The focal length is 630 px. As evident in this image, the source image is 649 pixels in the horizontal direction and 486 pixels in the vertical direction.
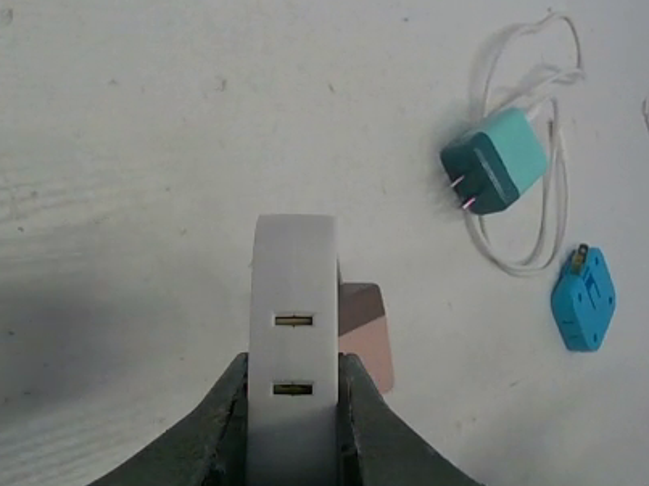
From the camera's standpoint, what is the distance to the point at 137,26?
211 millimetres

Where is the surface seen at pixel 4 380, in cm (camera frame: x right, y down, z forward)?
(-8.8, 3.8, 17.3)

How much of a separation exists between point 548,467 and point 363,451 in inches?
14.08

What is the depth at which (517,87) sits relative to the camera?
39.9 centimetres

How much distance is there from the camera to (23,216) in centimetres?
18.0

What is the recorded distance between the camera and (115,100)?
0.203 metres

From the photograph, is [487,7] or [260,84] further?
[487,7]

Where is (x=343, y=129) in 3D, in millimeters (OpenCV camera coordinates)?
(9, -50, 279)

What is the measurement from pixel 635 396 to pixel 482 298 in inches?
9.97

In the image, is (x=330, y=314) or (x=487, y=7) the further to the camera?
(x=487, y=7)

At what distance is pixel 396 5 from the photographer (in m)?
0.313

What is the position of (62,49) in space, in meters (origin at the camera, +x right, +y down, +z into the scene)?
(-0.079, -0.059, 0.192)

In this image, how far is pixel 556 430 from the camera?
406 mm

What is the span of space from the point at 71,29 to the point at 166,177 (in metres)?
0.053

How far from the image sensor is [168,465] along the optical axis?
3.23 inches

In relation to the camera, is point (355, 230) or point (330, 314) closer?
point (330, 314)

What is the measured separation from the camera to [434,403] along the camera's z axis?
12.29 inches

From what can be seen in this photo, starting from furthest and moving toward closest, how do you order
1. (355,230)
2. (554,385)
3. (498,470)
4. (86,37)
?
(554,385)
(498,470)
(355,230)
(86,37)

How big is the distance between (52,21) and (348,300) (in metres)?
0.134

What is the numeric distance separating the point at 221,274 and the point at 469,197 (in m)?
0.157

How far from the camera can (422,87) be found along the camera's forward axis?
0.324 meters

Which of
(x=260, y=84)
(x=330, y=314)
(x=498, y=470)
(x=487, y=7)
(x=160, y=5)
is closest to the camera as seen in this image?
(x=330, y=314)
